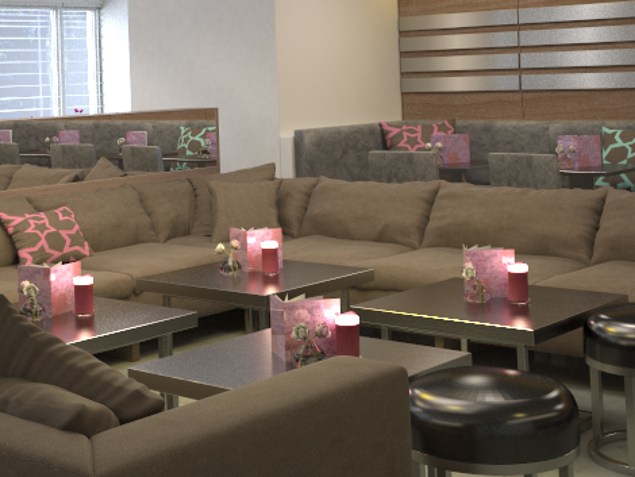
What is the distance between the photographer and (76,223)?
17.4 feet

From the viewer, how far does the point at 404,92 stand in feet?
26.1

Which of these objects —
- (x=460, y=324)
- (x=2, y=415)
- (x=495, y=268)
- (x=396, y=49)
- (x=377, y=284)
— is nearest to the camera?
(x=2, y=415)

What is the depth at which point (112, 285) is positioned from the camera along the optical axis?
488cm

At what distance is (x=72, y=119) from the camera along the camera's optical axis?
5.74m

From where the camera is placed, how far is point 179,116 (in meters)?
6.33

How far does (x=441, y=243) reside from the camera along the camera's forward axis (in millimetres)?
5360

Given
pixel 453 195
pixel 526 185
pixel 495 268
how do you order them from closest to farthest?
1. pixel 495 268
2. pixel 453 195
3. pixel 526 185

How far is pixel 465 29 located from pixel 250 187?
2487mm

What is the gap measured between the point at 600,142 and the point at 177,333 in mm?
2818

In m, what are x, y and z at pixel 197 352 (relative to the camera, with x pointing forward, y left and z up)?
(3.42, 0.34, -0.31)

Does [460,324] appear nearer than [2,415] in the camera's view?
No

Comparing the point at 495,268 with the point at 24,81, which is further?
the point at 24,81

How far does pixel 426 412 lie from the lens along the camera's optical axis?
9.39 feet

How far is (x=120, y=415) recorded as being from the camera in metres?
2.10

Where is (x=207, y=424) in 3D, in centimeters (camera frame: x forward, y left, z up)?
(198, 18, -29)

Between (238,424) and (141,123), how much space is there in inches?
169

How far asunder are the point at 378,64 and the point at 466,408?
517 centimetres

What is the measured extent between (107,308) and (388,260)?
1.42 metres

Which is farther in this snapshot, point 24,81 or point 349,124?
point 24,81

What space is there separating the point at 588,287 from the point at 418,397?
1744 millimetres

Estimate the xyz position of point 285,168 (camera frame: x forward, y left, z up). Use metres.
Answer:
(7.01, 0.18, 0.41)

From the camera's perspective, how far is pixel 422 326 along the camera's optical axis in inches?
153
